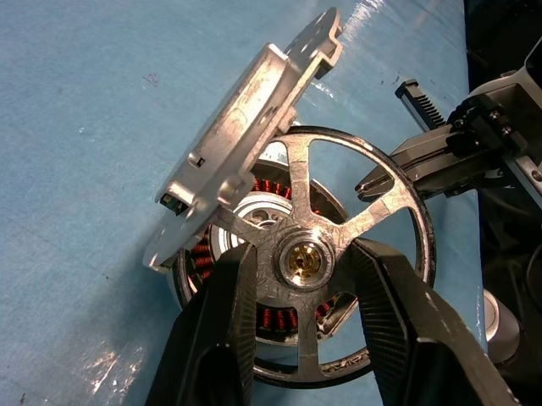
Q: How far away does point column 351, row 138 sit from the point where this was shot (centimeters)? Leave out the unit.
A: 10.8
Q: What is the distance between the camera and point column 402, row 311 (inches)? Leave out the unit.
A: 2.6
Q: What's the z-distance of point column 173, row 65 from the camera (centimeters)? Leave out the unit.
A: 22.5
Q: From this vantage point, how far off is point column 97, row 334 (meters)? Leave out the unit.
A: 0.134
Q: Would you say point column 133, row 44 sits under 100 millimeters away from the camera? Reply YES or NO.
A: NO
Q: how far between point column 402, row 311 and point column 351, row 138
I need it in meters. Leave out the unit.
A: 0.060
